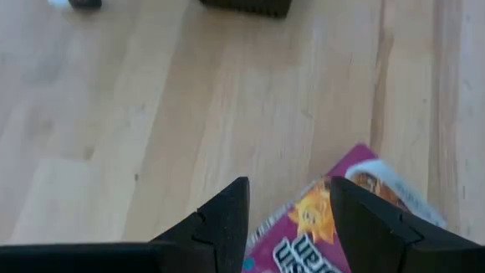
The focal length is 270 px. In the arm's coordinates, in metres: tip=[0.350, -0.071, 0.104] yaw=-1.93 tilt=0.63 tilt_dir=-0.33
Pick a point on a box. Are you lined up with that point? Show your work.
Box: at (314, 220)
Going straight down, the gripper lands at: (279, 201)
Gap right in the picture ~ 0.021 m
Gap up in the picture ~ -0.014 m
Picture right, in the arm's axes = (cos(yaw), sin(yaw)) = (cos(-1.93), sin(-1.93)) = (-0.352, -0.936)
Picture up, in the arm's axes = (-sin(yaw), cos(yaw)) = (0.936, -0.352)
Move = gap right * picture right + gap up * picture up = 0.021 * (-0.352, -0.936) + (-0.014) * (0.936, -0.352) = (-0.020, -0.015) m
New position = tip + move = (0.350, -0.071) + (-0.020, -0.015) = (0.330, -0.086) m
Length of the move = sqrt((-0.020)**2 + (-0.015)**2) = 0.025 m
Lined up (within 0.02 m)? 0.025 >= 0.02, so no
